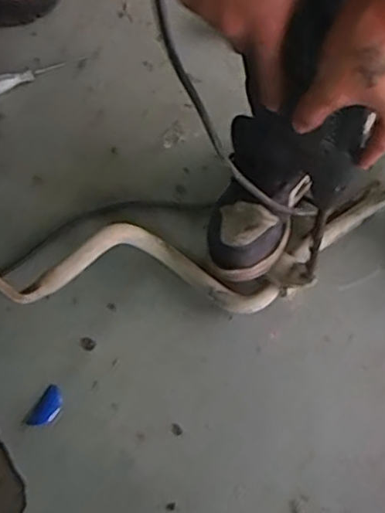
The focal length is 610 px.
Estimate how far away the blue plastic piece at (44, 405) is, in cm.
78.0
